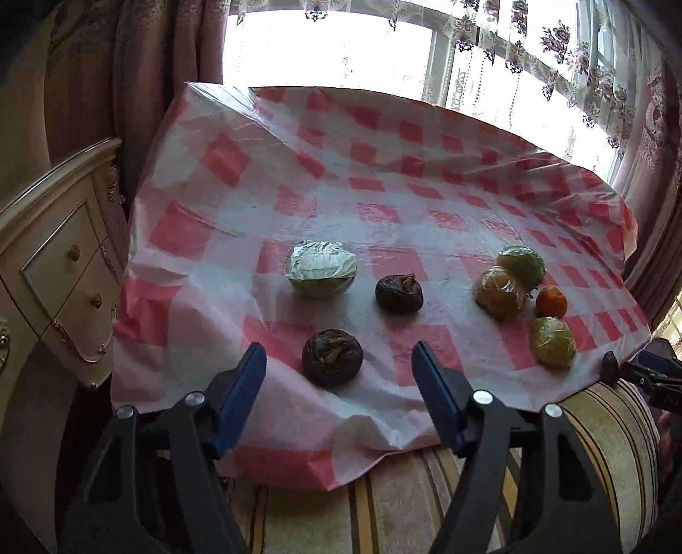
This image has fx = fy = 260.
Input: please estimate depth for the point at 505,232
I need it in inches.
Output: Somewhere near 14.9 in.
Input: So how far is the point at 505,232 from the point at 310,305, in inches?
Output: 14.2 in or so.
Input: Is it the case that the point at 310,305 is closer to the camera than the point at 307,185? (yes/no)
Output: yes
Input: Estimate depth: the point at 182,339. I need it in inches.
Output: 5.7 in from the camera.
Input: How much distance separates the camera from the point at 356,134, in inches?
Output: The depth is 19.8 in.
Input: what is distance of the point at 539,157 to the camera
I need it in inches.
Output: Looks like 20.7 in.
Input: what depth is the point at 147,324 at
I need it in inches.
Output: Somewhere near 5.8 in.
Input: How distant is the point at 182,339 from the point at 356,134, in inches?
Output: Somewhere around 20.5 in.
